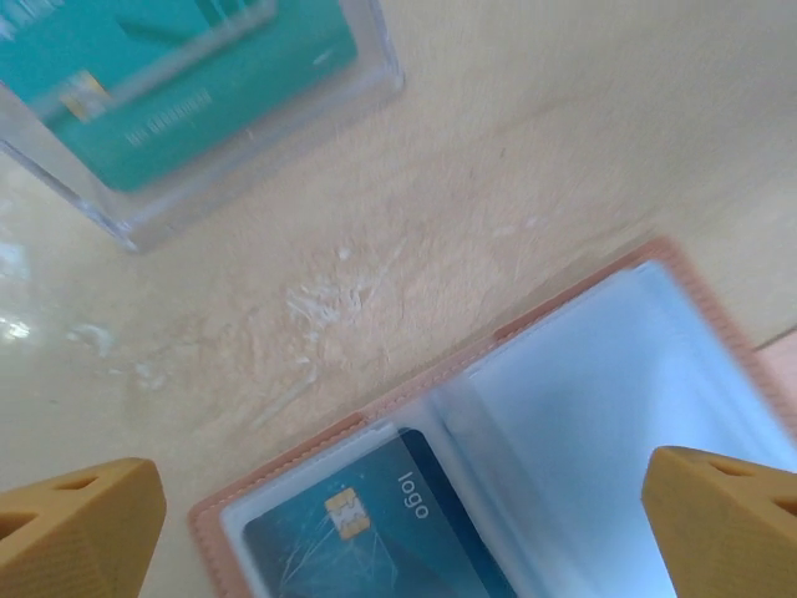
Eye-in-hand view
Identify the credit card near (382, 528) and give its position relative to the camera as x, y, z in millimeters, using the axes x forward, y left, z up. -> 123, 3, -59
